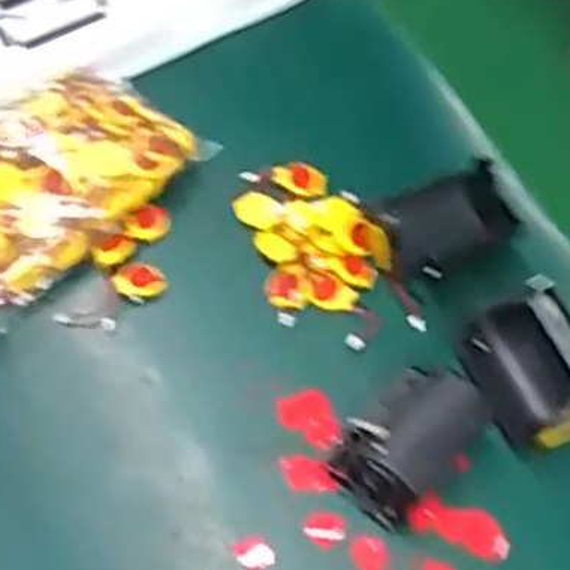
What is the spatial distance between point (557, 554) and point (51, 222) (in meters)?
0.295

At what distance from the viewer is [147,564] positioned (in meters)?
0.390

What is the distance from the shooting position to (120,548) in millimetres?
393

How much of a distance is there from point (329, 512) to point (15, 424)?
6.20 inches

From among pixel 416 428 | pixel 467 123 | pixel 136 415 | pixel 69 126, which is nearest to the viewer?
pixel 416 428

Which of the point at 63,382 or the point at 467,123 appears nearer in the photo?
the point at 63,382

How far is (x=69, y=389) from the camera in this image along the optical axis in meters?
0.436

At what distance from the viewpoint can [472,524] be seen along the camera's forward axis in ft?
1.329

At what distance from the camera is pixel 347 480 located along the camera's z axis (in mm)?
399

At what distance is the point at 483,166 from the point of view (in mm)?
468

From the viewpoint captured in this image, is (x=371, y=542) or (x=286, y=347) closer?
(x=371, y=542)

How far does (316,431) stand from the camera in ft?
1.392

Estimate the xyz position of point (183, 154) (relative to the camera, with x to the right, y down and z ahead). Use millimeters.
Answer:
(-54, -69, 485)

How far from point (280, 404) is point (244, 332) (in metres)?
0.045

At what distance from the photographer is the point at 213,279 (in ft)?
1.543

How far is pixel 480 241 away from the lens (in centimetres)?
45.3

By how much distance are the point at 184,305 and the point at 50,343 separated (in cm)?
7.1

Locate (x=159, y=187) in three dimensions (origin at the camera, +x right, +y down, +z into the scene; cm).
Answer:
(-6.7, -5.1, 48.1)

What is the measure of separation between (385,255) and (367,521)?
143mm

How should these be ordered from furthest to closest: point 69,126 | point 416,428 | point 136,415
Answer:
point 69,126
point 136,415
point 416,428

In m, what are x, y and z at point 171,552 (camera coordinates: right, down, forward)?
(-0.052, 0.123, 0.395)

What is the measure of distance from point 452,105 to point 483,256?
13.0 cm

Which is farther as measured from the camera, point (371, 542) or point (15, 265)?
point (15, 265)
